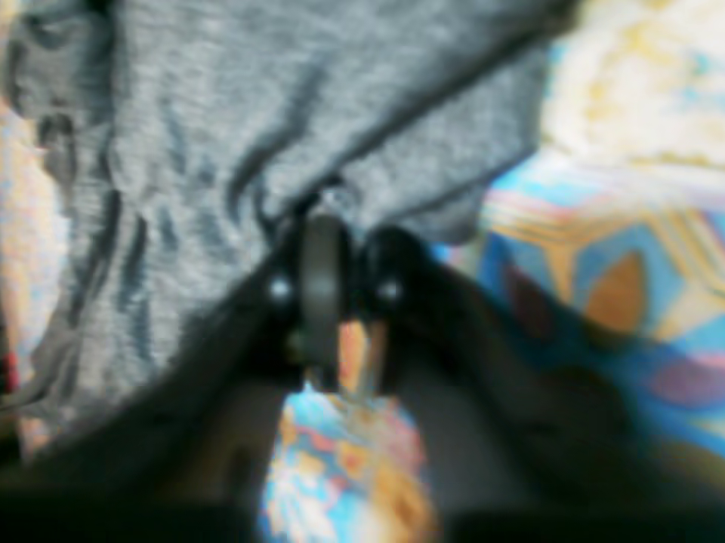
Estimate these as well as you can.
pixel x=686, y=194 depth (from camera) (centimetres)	8.2
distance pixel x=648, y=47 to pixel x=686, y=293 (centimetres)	4.9
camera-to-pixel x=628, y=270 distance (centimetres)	8.9
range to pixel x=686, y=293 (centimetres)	8.3
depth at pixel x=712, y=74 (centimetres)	7.7
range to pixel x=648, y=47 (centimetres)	8.3
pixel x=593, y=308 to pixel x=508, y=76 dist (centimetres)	5.4
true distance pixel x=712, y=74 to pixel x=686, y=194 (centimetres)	2.2
